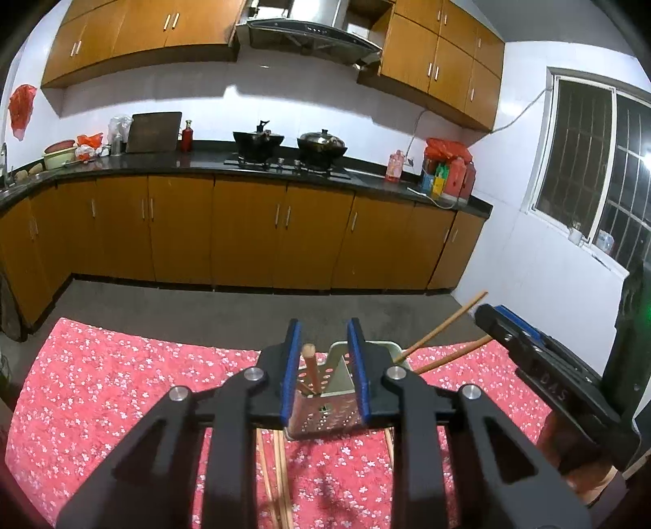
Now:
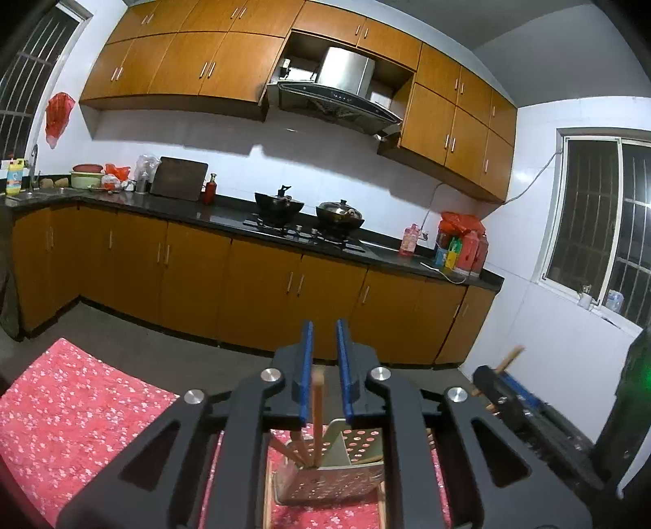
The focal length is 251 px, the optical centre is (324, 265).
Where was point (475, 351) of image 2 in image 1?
[467, 277]
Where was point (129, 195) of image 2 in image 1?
[105, 159]
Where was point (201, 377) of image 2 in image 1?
[201, 322]
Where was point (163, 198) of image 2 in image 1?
[140, 154]
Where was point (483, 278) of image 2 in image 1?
[471, 204]
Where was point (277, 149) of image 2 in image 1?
[252, 86]
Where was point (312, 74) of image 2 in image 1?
[283, 10]
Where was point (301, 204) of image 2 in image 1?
[281, 137]
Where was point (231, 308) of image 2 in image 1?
[222, 249]
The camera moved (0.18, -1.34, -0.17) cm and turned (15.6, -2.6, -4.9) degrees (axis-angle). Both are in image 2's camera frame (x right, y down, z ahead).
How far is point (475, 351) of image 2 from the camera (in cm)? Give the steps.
Match in image 1: (467, 277)
Lens distortion: too large to triangulate
Depth ≈ 175.6 cm
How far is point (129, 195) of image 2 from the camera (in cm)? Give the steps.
Match in image 1: (105, 159)
Lens distortion: too large to triangulate
Depth ≈ 132.7 cm
